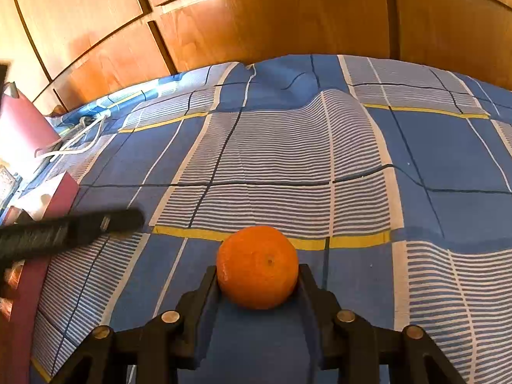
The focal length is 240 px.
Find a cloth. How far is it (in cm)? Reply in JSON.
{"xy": [419, 188], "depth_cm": 13.1}
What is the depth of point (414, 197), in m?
0.119
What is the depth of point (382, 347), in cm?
6.3
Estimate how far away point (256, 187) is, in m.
0.172
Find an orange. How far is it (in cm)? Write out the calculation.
Location: (256, 260)
Edge pixels: (216, 267), (298, 267)
Apparent size = 298 − 216 = 82 px
Actual size ≈ 3.8 cm
Depth = focal length × actual size / apparent size = 240 × 3.8 / 82 = 11.1 cm
